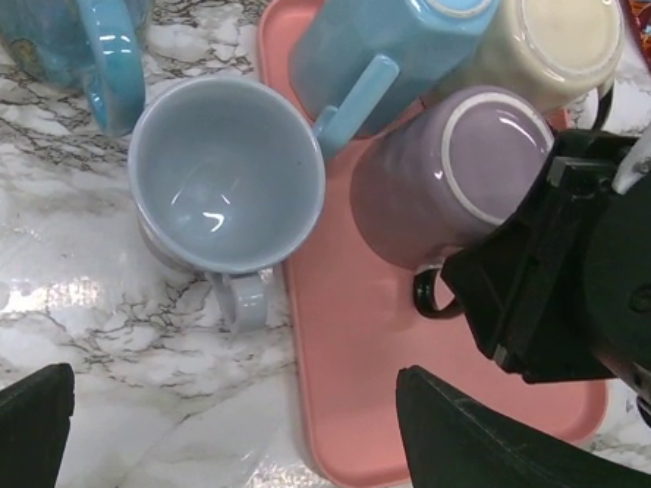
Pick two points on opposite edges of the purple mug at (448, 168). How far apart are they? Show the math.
True size ~ 11.2 cm
Edges: (393, 263), (495, 88)
Apparent size = sqrt((495 - 393)**2 + (263 - 88)**2) = 203 px
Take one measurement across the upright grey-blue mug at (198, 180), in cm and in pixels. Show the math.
True size ~ 8.3 cm
Edges: (130, 144), (306, 237)
Apparent size = sqrt((306 - 130)**2 + (237 - 144)**2) = 199 px
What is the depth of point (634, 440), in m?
0.410
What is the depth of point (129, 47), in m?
0.232
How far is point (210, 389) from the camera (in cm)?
33.0
